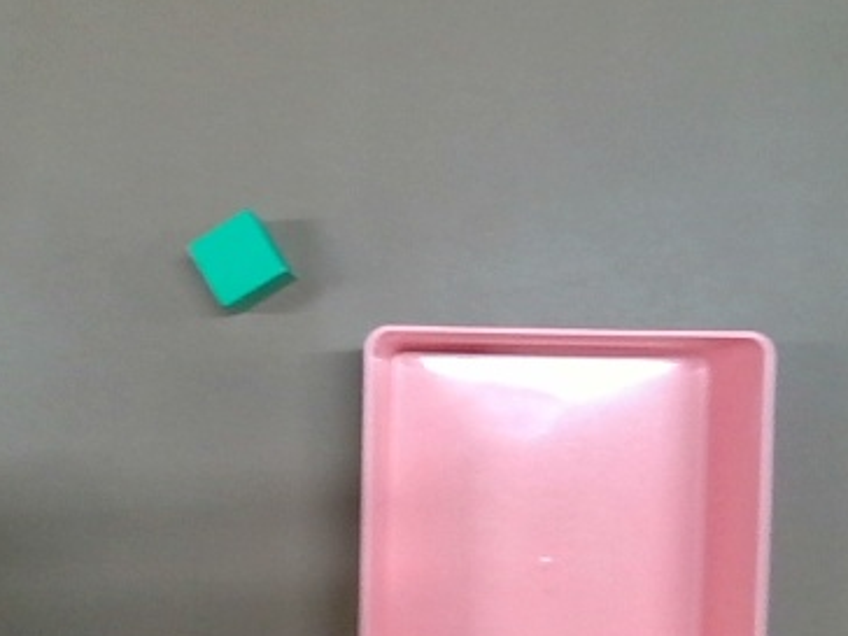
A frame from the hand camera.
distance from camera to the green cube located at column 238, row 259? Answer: 60.1 centimetres
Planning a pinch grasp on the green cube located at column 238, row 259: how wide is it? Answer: 5.3 centimetres
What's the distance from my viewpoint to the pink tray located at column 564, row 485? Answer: 63.6 centimetres
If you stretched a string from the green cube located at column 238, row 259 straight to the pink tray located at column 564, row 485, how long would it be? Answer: 27.4 centimetres
